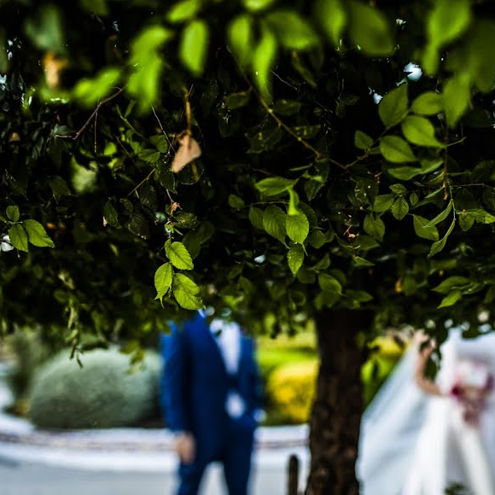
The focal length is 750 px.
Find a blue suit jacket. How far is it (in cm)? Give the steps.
Pixel: (205, 383)
Opposite edges: (188, 322), (218, 445)
Apparent size = sqrt((218 - 188)^2 + (445 - 322)^2) = 127 px
True size ≈ 69.0 cm
Distance from the camera = focal length * true size / apparent size = 750 * 69.0 / 127 = 407.5 cm
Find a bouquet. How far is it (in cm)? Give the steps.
Pixel: (472, 389)
Opposite edges: (469, 424), (474, 363)
Apparent size = sqrt((474 - 469)^2 + (424 - 363)^2) = 61 px
True size ≈ 34.1 cm
Distance from the camera = focal length * true size / apparent size = 750 * 34.1 / 61 = 419.3 cm
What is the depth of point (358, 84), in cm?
195.0
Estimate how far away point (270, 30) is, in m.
1.570
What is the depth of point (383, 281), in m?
2.493
